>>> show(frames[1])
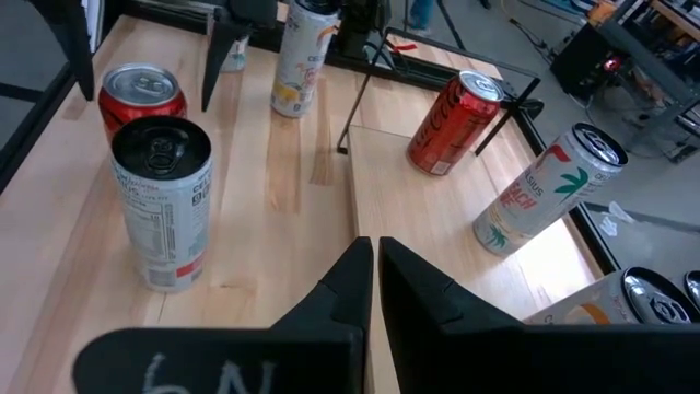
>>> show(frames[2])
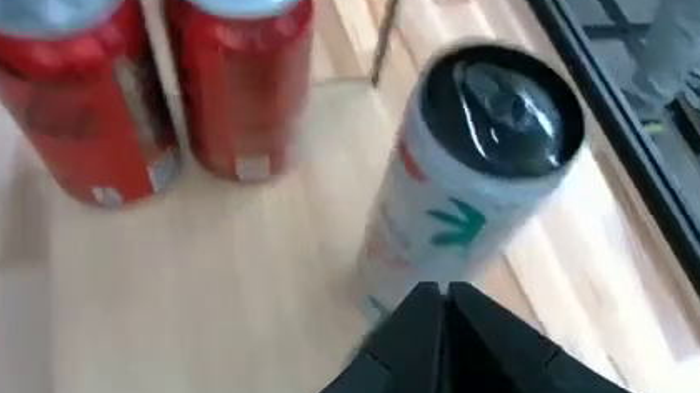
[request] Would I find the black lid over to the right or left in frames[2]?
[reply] right
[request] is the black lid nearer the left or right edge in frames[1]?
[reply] left
